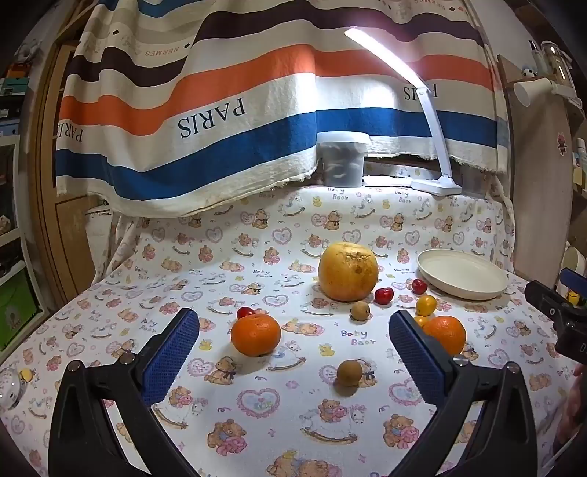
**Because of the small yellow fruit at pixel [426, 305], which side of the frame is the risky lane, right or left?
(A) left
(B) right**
B

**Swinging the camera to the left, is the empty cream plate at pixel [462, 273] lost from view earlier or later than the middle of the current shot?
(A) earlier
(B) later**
A

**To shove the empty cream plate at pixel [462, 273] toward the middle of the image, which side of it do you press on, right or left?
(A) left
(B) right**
B

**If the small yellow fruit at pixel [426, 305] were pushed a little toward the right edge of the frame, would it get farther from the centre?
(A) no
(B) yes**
B

